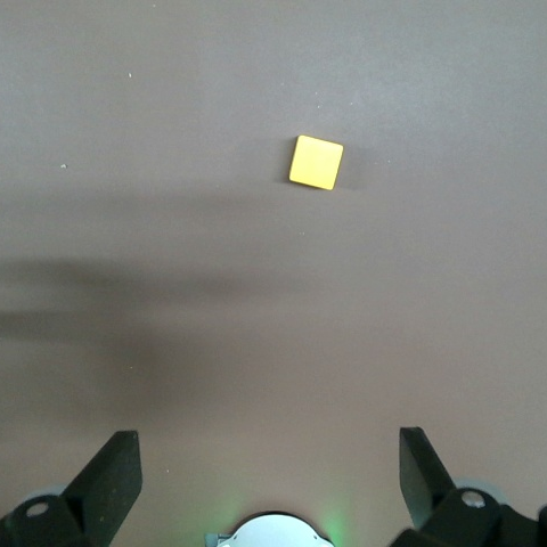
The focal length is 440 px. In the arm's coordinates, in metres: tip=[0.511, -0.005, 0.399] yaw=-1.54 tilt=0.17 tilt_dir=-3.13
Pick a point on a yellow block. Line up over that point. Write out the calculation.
Yellow block: at (315, 164)
Going straight down, the gripper lands at: (288, 229)
Offset right in the picture ≈ 0.032 m
Offset up in the picture ≈ 0.081 m
Picture right, in the arm's axes = (cos(yaw), sin(yaw)) = (cos(-1.54), sin(-1.54)) = (0.031, -1.000)
Picture up, in the arm's axes = (-sin(yaw), cos(yaw)) = (1.000, 0.031)
Move = offset right · picture right + offset up · picture up = 0.032 · (0.031, -1.000) + 0.081 · (1.000, 0.031) = (0.082, -0.029) m
Goal = tip + move = (0.511, -0.005) + (0.082, -0.029) = (0.593, -0.034) m
Distance to move = √(0.082² + (-0.029)²) = 0.087 m
Lined up already (within 0.02 m)? 0.087 ≥ 0.02, so no
